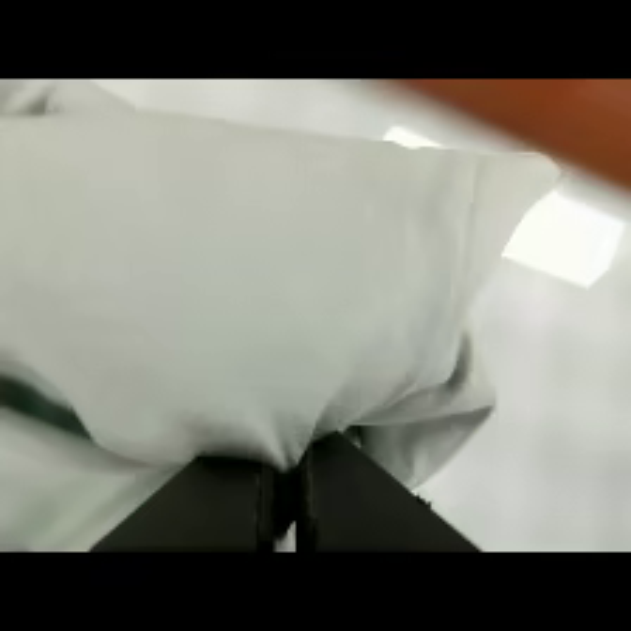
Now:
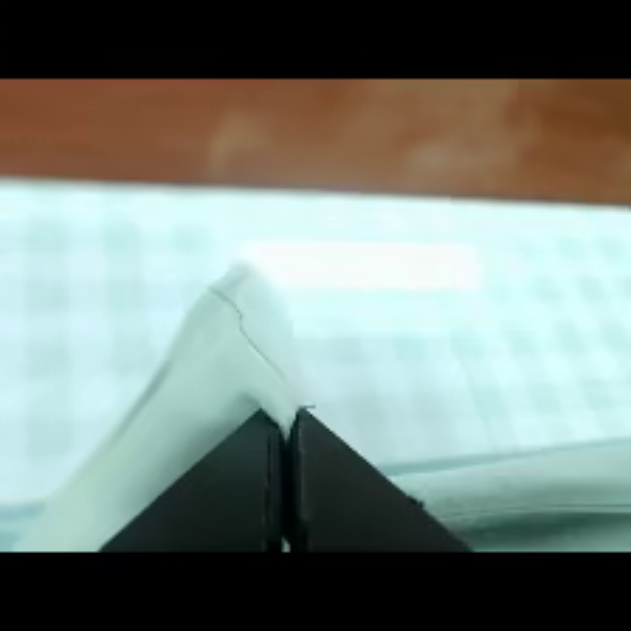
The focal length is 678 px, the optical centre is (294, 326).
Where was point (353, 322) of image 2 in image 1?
[554, 411]
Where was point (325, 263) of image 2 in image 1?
[539, 322]
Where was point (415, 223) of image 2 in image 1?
out of view
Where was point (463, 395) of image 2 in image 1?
out of view
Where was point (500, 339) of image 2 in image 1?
out of view
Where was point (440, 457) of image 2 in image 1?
out of view
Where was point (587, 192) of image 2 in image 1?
out of view
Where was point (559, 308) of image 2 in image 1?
out of view
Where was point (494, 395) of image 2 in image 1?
out of view
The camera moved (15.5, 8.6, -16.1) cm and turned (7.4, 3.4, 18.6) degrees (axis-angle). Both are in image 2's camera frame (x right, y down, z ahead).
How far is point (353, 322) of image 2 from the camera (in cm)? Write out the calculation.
Match in image 1: (554, 411)
Lens distortion: small
With the camera's turn undone = (554, 411) rotated by (-7.4, -3.4, -18.6) degrees = (541, 416)
Shift in x = 541 - 353 = 188 px
Pixels from centre = 541 - 294 = 247 px
Depth = (focal length × move right - pixels from centre × move ahead) / shift = (678 × 15.5 - 247 × (-16.1)) / 188 = (10509 - (-3976.7)) / 188 = 14485.7 / 188 = 77.1 cm
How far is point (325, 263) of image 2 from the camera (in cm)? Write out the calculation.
Match in image 1: (539, 322)
Lens distortion: small
With the camera's turn undone = (539, 322) rotated by (-7.4, -3.4, -18.6) degrees = (495, 337)
Shift in x = 495 - 325 = 170 px
Pixels from centre = 495 - 294 = 201 px
Depth = (focal length × move right - pixels from centre × move ahead) / shift = (678 × 15.5 - 201 × (-16.1)) / 170 = (10509 - (-3236.1)) / 170 = 13745.1 / 170 = 80.9 cm
